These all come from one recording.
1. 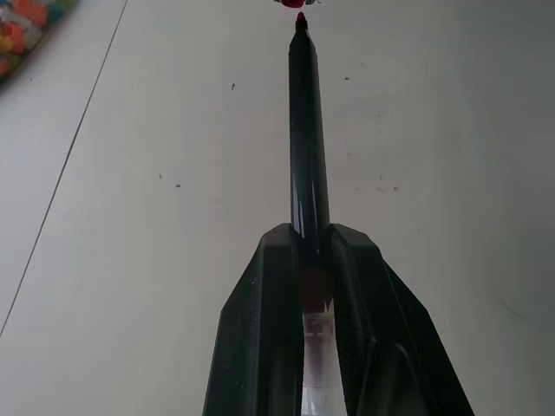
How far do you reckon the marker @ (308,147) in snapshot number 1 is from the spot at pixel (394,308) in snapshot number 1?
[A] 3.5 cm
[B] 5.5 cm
B
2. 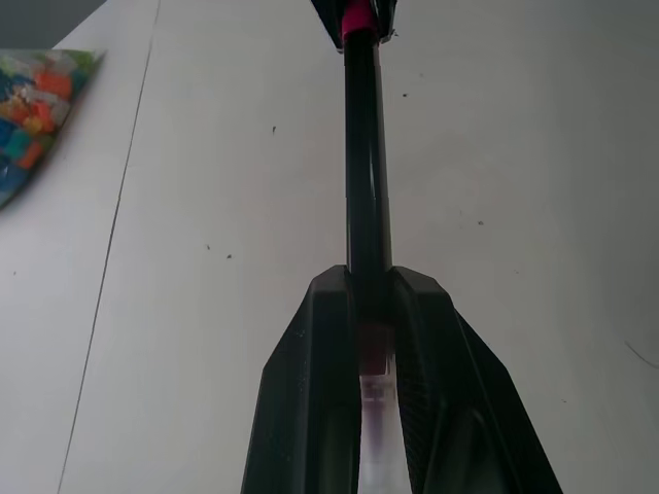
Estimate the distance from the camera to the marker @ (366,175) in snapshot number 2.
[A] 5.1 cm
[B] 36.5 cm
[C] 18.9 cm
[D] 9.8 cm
D
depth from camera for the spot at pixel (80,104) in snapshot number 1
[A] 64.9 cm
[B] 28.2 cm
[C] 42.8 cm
B
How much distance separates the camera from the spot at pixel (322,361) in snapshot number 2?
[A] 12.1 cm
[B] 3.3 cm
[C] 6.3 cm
C
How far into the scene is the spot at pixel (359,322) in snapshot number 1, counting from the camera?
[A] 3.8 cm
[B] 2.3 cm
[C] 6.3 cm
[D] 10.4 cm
C
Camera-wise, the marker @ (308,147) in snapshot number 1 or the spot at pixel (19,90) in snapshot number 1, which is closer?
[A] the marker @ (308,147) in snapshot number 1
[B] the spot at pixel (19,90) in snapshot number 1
A
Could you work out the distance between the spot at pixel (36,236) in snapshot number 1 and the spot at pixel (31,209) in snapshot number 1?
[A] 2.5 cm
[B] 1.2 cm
A
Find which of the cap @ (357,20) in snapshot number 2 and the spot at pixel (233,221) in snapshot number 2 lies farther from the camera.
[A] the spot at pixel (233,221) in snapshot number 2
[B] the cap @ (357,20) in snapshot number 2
A
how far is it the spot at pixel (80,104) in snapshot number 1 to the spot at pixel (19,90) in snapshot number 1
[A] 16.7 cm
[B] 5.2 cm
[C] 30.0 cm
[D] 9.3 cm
D
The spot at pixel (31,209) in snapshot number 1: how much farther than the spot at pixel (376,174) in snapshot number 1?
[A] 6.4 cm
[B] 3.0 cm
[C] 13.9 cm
A
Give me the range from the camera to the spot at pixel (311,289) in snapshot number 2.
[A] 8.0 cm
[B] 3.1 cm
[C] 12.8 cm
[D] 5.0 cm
A
